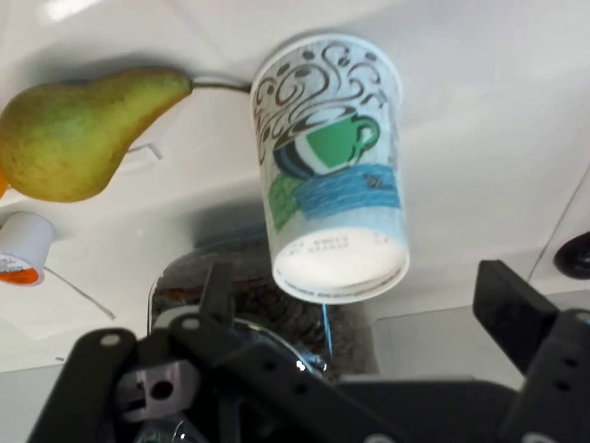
Input: Need the closer of the green pear @ (x=85, y=136) and the patterned paper cup @ (x=330, y=159) to the camera.
Output: the patterned paper cup
Input: Say the depth of the spot at (x=472, y=217). (in inches) No need to be exact.
Output: 14 inches
Input: How far is it from the green pear @ (x=85, y=136) over to the patterned paper cup @ (x=330, y=159) (inches)? No need to be exact.
Output: 6 inches
Input: Calculate the distance from the spot at (x=297, y=234) to the spot at (x=472, y=217). (in inches) No need to be exact.
Output: 8 inches
Input: Which is the far one, the spot at (x=190, y=97) or the spot at (x=558, y=244)?
Output: the spot at (x=558, y=244)
Input: Is the spot at (x=218, y=267) nearer to the point the photo was taken from than the spot at (x=488, y=100)?
Output: yes
